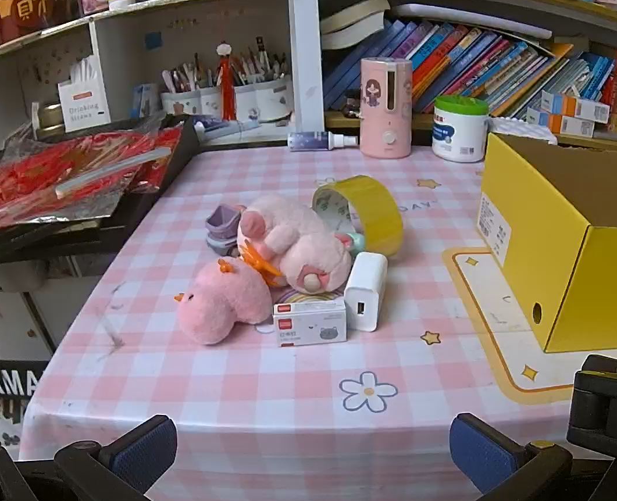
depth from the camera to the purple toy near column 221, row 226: 17.0 in
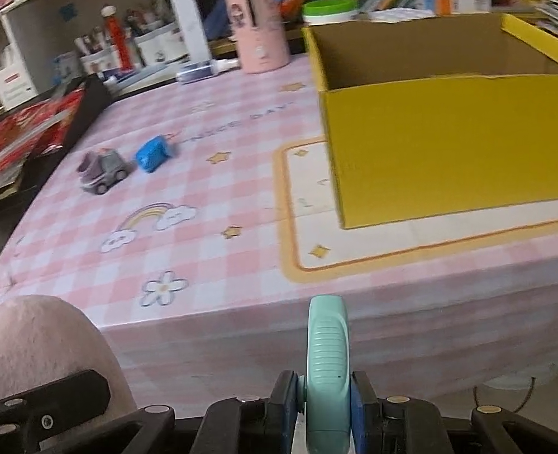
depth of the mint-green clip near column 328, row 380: 4.8 in
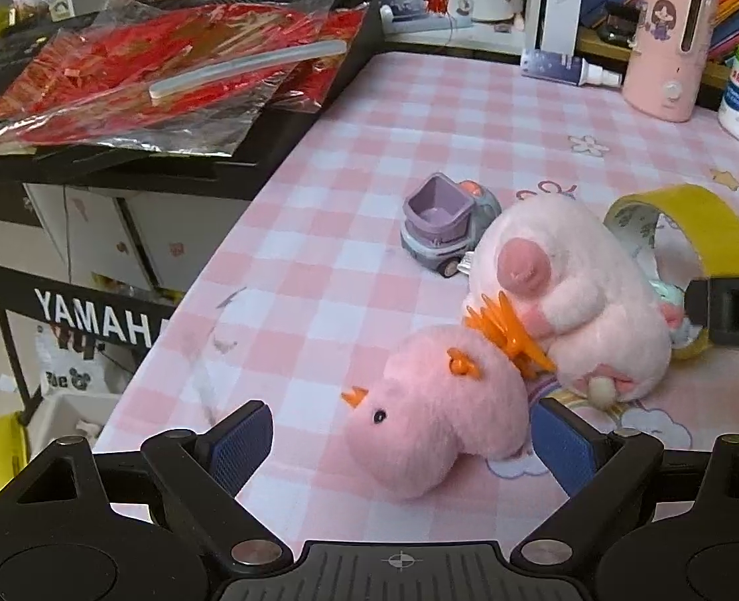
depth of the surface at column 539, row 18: 20.1 in
